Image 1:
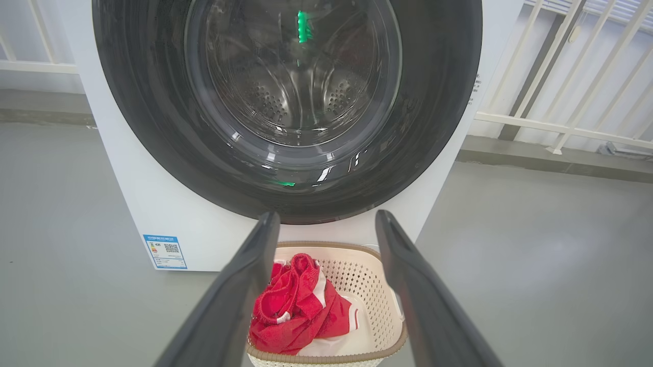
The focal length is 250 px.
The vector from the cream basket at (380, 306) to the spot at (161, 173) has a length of 473 mm.
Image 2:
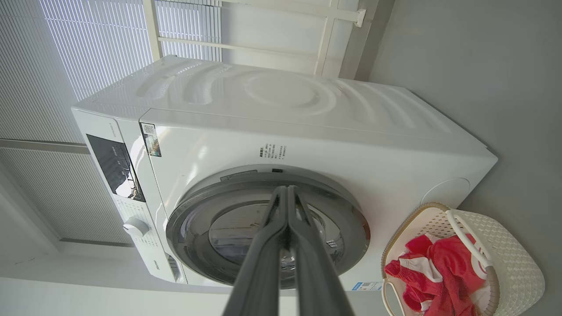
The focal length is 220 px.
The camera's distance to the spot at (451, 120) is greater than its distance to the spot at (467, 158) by 118 mm.
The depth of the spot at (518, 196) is 379 mm.
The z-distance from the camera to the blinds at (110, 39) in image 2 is 1078 mm.
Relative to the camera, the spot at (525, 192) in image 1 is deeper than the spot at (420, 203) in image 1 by 611 mm.
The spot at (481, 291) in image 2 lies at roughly 377 mm from the camera.
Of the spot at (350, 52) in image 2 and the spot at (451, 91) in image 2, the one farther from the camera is the spot at (350, 52) in image 2.
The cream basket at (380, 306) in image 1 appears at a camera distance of 489 mm.
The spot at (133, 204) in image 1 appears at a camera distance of 440 mm.
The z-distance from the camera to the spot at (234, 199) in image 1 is 409 mm.
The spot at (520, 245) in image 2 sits 348 mm from the camera.
